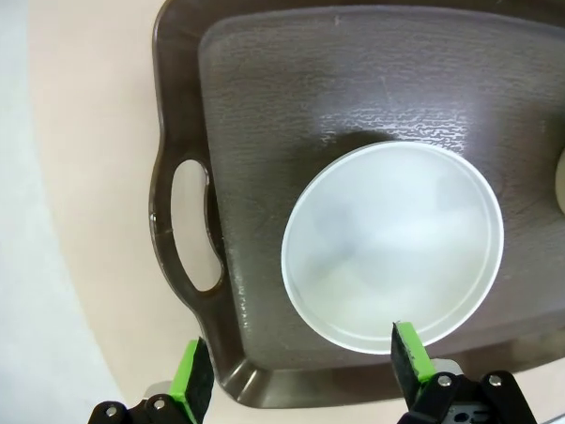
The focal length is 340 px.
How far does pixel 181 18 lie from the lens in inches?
6.52

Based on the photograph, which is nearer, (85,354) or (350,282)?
(350,282)

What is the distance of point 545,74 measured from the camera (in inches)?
7.37

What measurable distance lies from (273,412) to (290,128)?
24.4cm

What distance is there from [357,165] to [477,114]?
0.095m

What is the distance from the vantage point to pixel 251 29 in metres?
0.179

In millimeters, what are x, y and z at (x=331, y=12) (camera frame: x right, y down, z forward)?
(29, -117, 176)

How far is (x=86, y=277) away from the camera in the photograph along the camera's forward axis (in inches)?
8.86

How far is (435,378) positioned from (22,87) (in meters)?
0.311

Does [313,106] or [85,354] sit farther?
[85,354]

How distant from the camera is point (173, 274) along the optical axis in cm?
19.4

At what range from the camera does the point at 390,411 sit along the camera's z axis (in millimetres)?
281

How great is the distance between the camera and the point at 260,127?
0.197 metres

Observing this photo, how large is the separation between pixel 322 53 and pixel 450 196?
0.117m

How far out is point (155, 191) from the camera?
181 millimetres

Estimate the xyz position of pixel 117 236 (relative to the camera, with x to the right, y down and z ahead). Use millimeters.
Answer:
(-113, 17, 216)

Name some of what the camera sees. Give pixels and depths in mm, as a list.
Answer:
- white bowl (393,246): 208 mm
